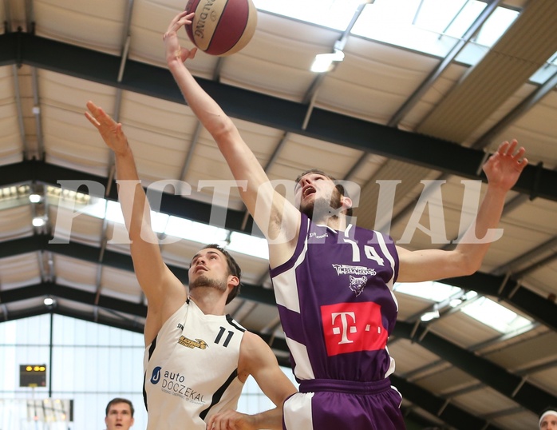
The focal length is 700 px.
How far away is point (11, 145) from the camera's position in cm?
1712

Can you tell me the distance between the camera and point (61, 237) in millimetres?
24562

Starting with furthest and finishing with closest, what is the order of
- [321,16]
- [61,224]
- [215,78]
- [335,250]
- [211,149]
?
[61,224]
[211,149]
[215,78]
[321,16]
[335,250]

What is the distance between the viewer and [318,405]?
2.82 meters

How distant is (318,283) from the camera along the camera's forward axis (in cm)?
305

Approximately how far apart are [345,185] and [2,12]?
276 inches

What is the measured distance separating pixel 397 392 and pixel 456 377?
74.0 feet

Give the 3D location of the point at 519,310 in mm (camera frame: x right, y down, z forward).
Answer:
(5958, 2362, 17406)

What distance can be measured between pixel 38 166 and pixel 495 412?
1771 cm

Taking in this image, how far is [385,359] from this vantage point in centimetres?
302

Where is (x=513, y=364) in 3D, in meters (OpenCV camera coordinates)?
(7.10, 4.52, 21.23)

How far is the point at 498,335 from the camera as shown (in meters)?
19.9

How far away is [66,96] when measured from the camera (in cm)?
1463

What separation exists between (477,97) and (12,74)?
30.1ft

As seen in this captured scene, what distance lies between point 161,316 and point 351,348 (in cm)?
191

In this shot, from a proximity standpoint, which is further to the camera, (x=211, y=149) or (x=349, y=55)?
(x=211, y=149)

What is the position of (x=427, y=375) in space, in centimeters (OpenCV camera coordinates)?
(542, 583, 2561)

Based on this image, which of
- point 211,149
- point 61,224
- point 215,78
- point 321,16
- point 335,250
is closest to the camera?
point 335,250

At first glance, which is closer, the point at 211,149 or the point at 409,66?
the point at 409,66

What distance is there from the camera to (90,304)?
27.0 m

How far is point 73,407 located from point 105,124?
83.1 ft

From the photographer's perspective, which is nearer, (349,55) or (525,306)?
(349,55)

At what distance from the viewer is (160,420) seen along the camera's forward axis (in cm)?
416
